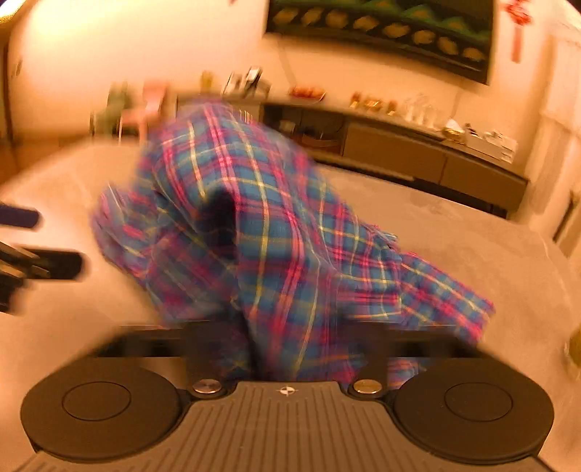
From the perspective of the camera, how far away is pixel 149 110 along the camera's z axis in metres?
1.882

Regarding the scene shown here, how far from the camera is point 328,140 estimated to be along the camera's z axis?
1555 millimetres

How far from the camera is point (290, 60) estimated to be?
5.001ft

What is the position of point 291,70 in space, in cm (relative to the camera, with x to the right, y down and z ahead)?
(0.8, -119.1, 156.3)

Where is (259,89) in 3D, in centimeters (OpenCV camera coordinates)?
(-19.9, -102.2, 154.9)

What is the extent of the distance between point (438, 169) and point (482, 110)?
1.997 feet

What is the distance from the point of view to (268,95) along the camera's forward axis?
1512 millimetres

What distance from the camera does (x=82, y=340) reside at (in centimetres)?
14.7

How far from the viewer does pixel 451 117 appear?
1.412m

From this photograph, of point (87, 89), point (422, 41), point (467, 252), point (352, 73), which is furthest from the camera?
point (87, 89)

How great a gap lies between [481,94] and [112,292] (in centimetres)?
200.0

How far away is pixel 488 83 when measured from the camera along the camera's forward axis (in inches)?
44.00

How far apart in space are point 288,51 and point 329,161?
84.1cm

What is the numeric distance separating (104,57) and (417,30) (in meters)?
2.718

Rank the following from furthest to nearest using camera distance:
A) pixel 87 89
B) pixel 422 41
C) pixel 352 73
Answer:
pixel 87 89 > pixel 352 73 > pixel 422 41

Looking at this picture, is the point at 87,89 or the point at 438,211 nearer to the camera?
the point at 438,211

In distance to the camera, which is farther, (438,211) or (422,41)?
(422,41)

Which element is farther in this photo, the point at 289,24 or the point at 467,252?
the point at 289,24

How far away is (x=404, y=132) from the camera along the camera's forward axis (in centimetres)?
133.0

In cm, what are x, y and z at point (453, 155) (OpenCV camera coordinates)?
(90.5, -50.9, 126.6)

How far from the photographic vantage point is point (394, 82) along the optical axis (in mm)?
1422

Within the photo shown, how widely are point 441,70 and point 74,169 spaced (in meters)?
1.882

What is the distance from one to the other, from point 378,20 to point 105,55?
97.31 inches
